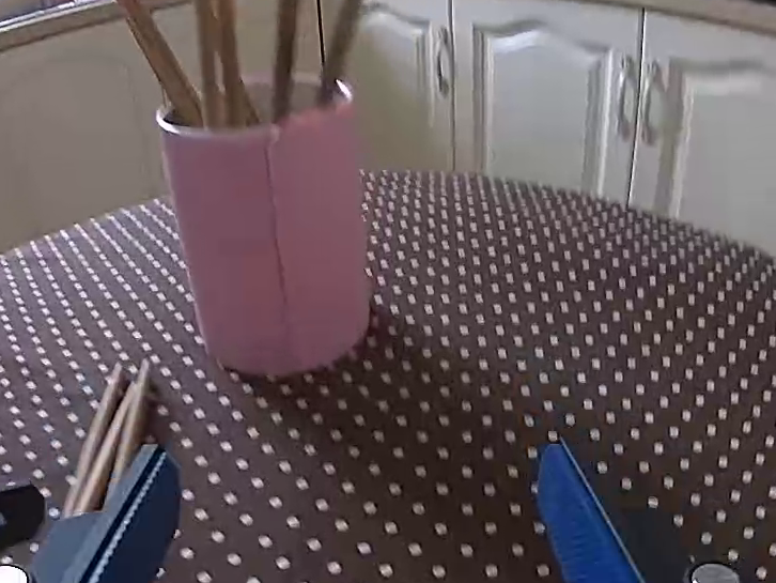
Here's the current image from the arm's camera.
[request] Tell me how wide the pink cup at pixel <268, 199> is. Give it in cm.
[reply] 7.4 centimetres.
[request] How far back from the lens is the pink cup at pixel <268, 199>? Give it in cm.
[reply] 23.6 centimetres.
